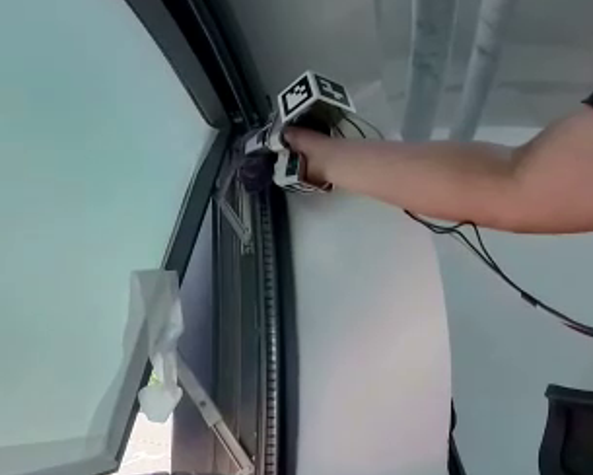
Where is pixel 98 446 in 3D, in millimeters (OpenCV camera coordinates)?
(-336, 368, 348)

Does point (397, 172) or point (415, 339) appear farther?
point (415, 339)

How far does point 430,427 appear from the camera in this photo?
41.5cm

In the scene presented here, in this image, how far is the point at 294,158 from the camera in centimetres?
46.3

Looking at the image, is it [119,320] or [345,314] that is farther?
[345,314]

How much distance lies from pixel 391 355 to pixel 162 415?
401 millimetres

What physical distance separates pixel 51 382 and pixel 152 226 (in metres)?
0.319

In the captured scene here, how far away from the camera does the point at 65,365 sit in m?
0.297

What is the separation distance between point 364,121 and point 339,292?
0.364 metres

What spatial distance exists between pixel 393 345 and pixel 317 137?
0.334 m

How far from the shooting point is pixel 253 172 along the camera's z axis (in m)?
0.551

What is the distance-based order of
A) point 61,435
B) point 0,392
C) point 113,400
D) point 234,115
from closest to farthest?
point 0,392 → point 61,435 → point 113,400 → point 234,115

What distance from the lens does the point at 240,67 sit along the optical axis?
52.6 cm

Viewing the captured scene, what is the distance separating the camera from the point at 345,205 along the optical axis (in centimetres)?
60.1

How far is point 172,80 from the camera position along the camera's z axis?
515 millimetres

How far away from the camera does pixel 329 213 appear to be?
0.598m

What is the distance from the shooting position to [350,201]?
60.3 cm

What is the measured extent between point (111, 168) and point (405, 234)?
49.3cm

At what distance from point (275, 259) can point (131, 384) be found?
345mm

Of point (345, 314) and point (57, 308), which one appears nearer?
point (57, 308)

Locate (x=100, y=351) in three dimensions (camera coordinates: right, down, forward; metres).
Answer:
(-0.304, 0.170, 0.367)

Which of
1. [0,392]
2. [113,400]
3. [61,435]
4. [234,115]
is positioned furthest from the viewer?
[234,115]

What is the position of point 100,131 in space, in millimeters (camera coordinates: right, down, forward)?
(-257, -170, 365)
